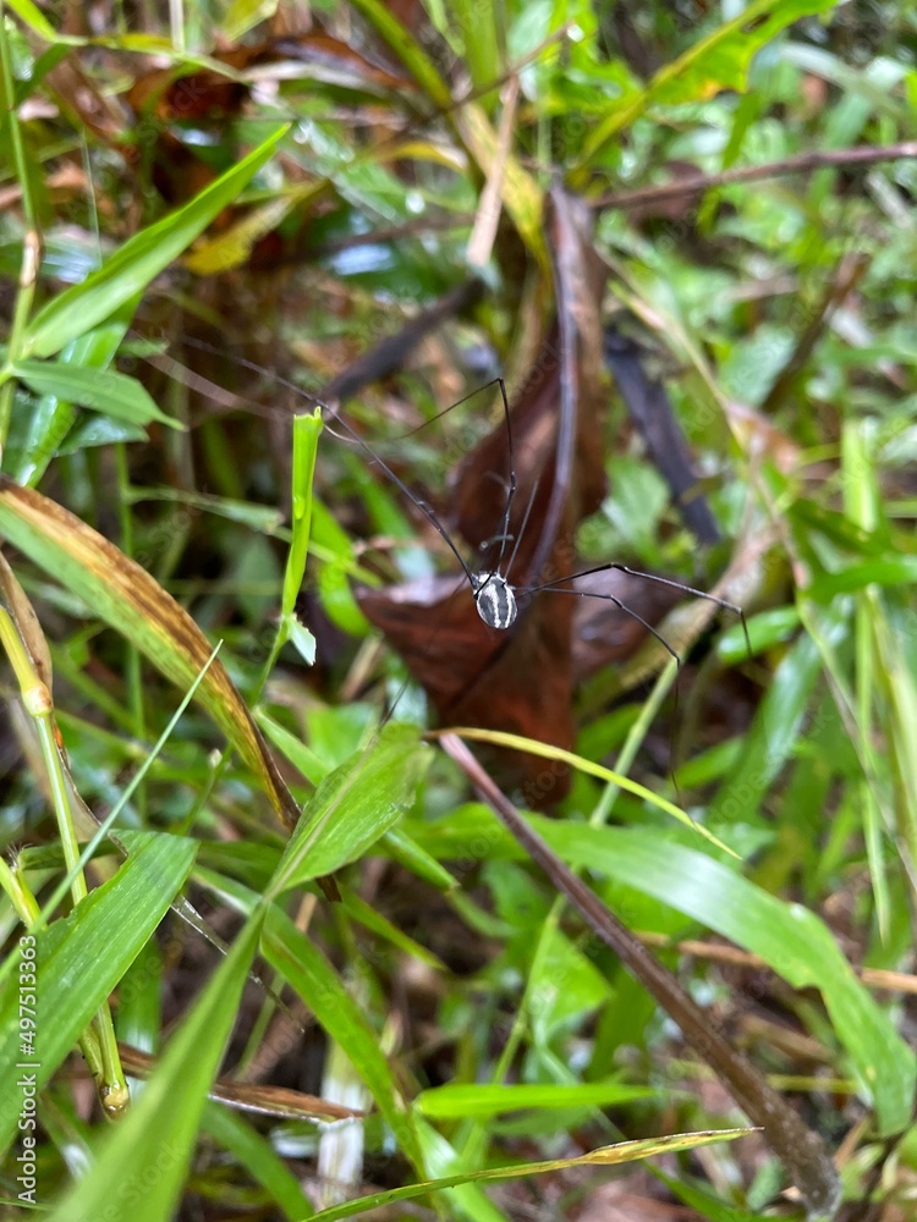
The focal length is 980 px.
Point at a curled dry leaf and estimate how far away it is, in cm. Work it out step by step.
Pixel: (536, 528)
Edge pixels: (472, 724), (580, 205)
Apparent size = sqrt((580 - 472)^2 + (724 - 205)^2) = 530 px
Real size: about 7.8 cm
Depth = focal length * real size / apparent size = 980 * 7.8 / 530 = 14.4 cm
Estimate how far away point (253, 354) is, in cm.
17.4
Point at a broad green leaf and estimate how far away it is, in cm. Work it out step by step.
Pixel: (138, 259)
Edge pixels: (26, 354), (285, 132)
Apparent size = sqrt((285 - 26)^2 + (354 - 132)^2) = 341 px
Real size: about 4.4 cm
Depth = focal length * real size / apparent size = 980 * 4.4 / 341 = 12.6 cm
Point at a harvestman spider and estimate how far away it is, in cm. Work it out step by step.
Pixel: (494, 578)
Edge pixels: (186, 339), (748, 651)
Apparent size = sqrt((748 - 186)^2 + (651 - 339)^2) = 643 px
Real size: about 8.8 cm
Depth = focal length * real size / apparent size = 980 * 8.8 / 643 = 13.4 cm
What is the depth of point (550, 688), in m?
0.144
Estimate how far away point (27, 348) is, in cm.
12.1
